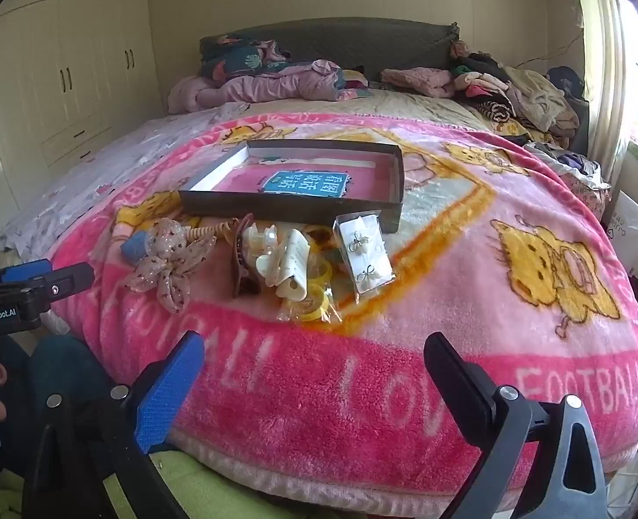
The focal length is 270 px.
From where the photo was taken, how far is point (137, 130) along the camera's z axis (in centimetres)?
120.8

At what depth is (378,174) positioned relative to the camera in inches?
16.82

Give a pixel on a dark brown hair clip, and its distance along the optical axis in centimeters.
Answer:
(239, 257), 25.7 centimeters

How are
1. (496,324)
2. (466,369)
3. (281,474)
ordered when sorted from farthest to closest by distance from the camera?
(496,324) → (281,474) → (466,369)

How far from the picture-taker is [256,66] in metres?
1.241

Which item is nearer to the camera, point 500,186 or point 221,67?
point 500,186

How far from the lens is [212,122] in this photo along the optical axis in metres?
0.935

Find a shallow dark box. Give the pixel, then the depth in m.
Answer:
[290, 207], 0.315 m

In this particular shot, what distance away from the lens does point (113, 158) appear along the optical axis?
757mm

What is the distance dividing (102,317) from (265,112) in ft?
3.494

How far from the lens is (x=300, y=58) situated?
5.579 feet

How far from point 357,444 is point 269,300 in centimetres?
14.8

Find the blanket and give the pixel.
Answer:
(405, 367)

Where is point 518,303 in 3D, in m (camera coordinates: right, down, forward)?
(0.200, 0.044, 0.216)

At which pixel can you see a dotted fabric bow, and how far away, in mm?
[168,257], 261 mm

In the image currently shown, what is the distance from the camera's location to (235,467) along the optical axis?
169 mm

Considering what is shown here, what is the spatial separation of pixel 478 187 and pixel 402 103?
96.6cm

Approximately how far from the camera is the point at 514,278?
0.785 feet

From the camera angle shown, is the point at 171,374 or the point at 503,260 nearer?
the point at 171,374

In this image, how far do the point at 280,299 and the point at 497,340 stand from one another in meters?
0.202

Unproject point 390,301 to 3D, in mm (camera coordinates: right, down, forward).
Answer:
(64, 37, 237)
